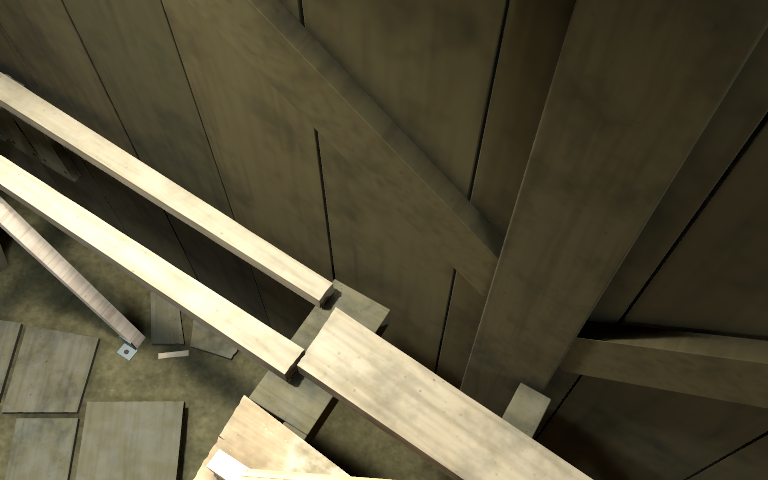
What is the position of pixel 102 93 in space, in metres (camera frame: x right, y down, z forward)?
(-0.469, -0.244, 1.173)

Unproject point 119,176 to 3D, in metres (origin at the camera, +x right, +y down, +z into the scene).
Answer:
(-0.451, -0.108, 1.202)

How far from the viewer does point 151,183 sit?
118.6cm

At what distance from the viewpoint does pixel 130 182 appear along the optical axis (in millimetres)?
1190

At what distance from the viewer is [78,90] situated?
122.0 centimetres

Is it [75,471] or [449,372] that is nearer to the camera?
[449,372]

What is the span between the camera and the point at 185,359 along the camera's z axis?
184.7 cm

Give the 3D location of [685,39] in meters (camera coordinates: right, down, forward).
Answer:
(0.202, -0.134, 0.472)

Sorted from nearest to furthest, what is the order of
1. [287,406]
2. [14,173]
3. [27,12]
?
1. [287,406]
2. [27,12]
3. [14,173]

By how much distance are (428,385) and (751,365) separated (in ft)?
1.404

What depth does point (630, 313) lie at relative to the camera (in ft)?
2.712

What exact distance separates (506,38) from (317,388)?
0.617 meters

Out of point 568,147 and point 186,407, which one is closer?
point 568,147

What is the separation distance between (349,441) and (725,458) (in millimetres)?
967

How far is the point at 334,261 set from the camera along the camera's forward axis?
3.894 feet

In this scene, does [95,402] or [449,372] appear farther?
[95,402]

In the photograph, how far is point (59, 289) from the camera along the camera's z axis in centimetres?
194.9

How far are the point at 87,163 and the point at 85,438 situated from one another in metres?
0.673

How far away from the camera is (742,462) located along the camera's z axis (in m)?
0.956

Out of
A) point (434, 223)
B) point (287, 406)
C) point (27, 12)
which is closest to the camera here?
point (434, 223)

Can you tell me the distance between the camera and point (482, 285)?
35.66 inches

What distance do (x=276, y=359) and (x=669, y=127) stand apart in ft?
2.181

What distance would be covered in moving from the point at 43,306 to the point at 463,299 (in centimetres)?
137.6
